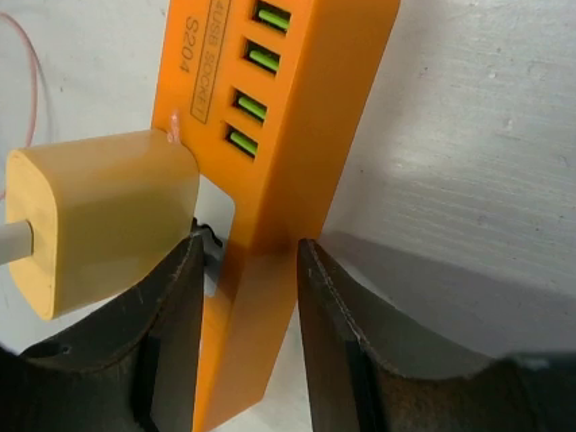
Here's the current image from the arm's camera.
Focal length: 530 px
To grab the yellow plug from the side while staying clear of the orange power strip, approach from its left or right side, camera's view?
(a) right
(b) left
(b)
If the yellow plug were slid straight up to the top edge of the photo, would it still be in the right half?
(a) no
(b) yes
(a)
